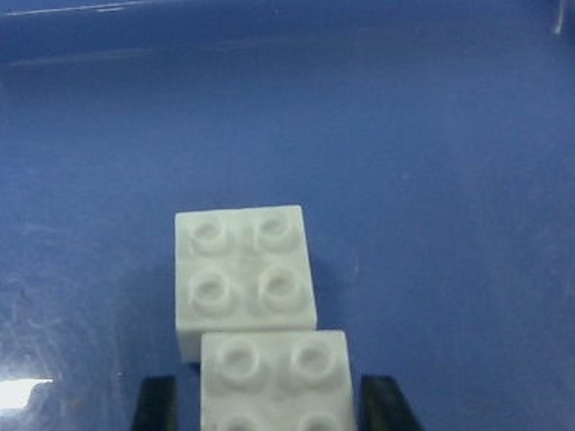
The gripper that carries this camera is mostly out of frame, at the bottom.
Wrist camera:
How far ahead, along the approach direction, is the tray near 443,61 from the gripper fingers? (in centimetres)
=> 8.5cm
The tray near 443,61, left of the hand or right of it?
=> Right
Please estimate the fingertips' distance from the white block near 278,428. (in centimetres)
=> 1.8cm
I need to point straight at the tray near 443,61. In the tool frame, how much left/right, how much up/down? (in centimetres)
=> Right 6.4cm, up 8.3cm
